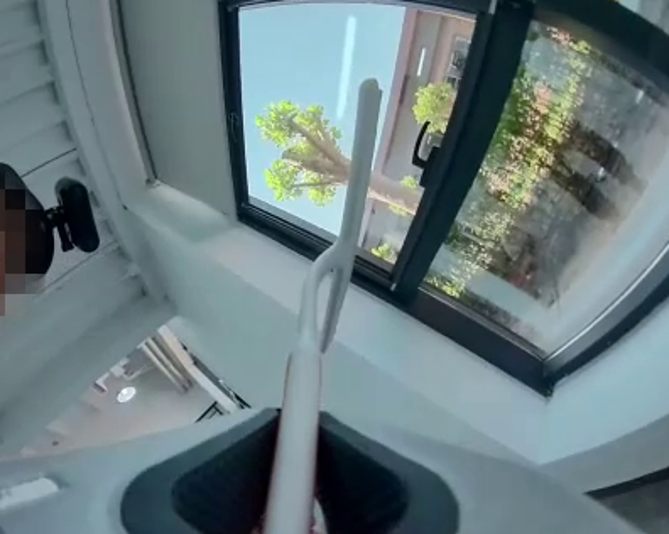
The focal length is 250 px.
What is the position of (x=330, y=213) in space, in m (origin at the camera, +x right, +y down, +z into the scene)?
(-0.013, -0.188, 0.898)

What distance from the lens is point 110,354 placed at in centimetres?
146.9

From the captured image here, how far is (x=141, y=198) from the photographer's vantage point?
3.710ft

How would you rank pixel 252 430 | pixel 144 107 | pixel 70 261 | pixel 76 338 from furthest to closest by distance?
pixel 76 338 → pixel 70 261 → pixel 144 107 → pixel 252 430

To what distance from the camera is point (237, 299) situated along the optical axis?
97.1 centimetres

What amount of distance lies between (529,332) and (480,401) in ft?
0.962

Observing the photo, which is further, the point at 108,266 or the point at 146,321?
the point at 146,321

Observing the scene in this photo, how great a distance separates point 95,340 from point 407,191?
233.8 cm

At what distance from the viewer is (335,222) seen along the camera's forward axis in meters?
0.906

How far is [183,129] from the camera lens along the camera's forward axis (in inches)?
34.79

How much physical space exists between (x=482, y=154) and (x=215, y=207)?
3.361ft

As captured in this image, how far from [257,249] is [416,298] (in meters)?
0.608

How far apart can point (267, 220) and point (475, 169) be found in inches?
29.61

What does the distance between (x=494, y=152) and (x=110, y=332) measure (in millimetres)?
2477

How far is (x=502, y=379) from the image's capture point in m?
0.713

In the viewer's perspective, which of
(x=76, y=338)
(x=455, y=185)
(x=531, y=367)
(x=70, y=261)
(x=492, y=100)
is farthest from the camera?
(x=76, y=338)

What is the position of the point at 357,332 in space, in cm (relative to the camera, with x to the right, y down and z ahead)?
(7.1, 19.6, 75.9)

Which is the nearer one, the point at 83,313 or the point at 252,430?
the point at 252,430

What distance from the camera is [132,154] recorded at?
3.544ft

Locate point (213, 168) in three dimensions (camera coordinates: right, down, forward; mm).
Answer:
(-473, -406, 925)

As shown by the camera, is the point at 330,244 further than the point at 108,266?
No

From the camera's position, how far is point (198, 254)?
36.99 inches

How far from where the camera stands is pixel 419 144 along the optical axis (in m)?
0.622
